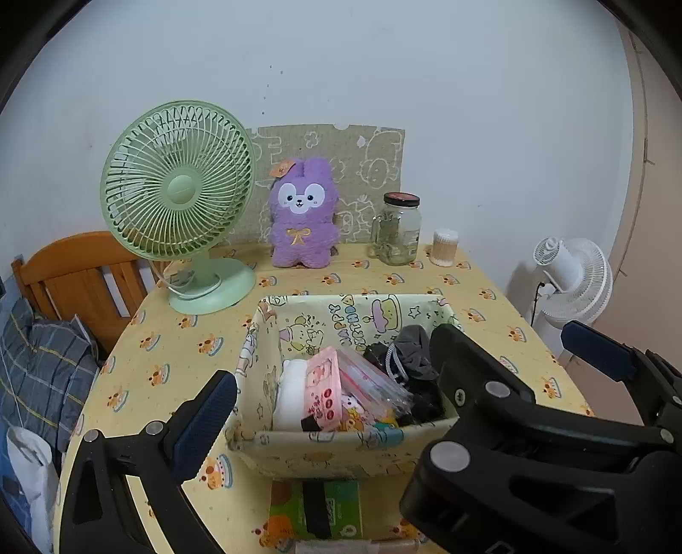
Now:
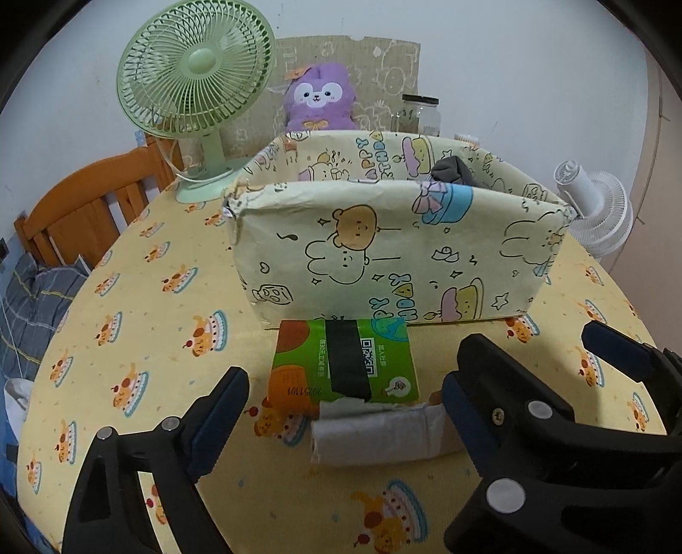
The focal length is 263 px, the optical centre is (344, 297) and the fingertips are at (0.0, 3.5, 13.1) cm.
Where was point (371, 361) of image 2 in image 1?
[332, 514]
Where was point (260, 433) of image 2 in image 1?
[263, 544]
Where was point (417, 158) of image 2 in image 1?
[386, 317]
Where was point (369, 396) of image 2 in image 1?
[330, 536]
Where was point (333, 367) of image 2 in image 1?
[308, 517]
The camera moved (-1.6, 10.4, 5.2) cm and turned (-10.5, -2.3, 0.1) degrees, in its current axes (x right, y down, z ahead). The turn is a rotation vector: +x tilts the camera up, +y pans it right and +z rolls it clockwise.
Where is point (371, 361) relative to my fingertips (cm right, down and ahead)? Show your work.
Match in image 1: (332, 514)
Lens distortion: too large to triangulate
Estimated depth: about 12.5 cm
Right of the camera = (x - centre x) * depth / focal length = (371 - 344) * 12.5 / 263 = 1.3 cm
Down from the camera = (y - centre y) * depth / focal length = (361 - 297) * 12.5 / 263 = 3.0 cm
From the fingertips = (right, down, depth) - fingertips = (1.3, 3.0, 12.5) - (0.0, 3.5, 13.1) = (1.3, -0.5, -0.6) cm
Between the fingers? yes
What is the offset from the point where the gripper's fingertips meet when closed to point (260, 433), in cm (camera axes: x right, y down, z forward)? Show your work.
Match in image 1: (263, 544)
Lens distortion: too large to triangulate
Estimated depth: about 12.2 cm
Right of the camera: about -4.5 cm
Down from the camera: about 7.2 cm
From the fingertips = (right, down, depth) - fingertips = (-4.5, 7.2, 12.2) - (0.0, 3.5, 13.1) = (-4.5, 3.7, -0.9) cm
Between the fingers? no
